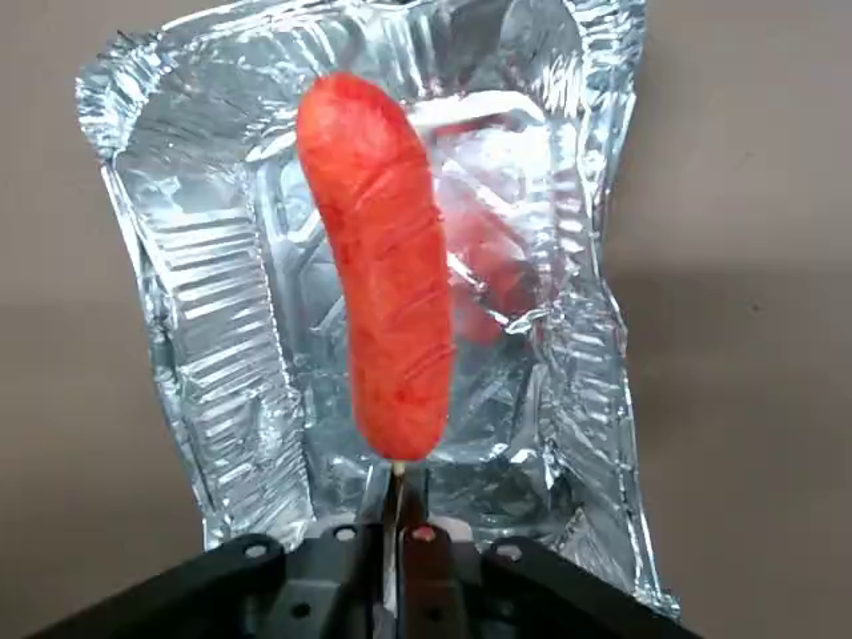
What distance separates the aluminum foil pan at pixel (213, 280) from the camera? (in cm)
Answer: about 17.5 centimetres
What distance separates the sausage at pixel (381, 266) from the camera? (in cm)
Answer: about 10.9 centimetres
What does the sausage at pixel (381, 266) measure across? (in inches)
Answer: about 1.0 inches
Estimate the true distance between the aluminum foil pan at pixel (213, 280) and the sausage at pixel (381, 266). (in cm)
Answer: about 9.1 centimetres
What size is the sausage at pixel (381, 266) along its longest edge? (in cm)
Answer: about 8.7 centimetres
